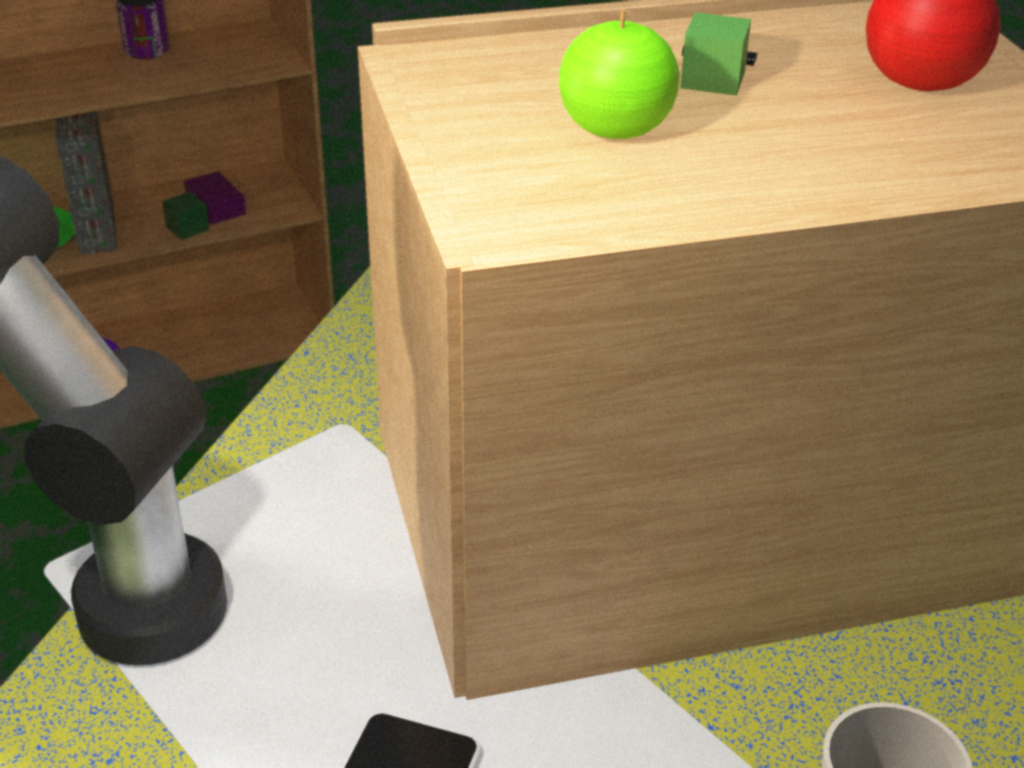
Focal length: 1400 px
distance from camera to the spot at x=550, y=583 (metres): 0.9
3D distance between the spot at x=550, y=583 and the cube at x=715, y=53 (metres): 0.3
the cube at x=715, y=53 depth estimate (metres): 0.9
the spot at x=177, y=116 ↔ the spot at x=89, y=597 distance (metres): 1.8
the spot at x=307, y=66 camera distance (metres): 2.4
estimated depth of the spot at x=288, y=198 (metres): 2.6
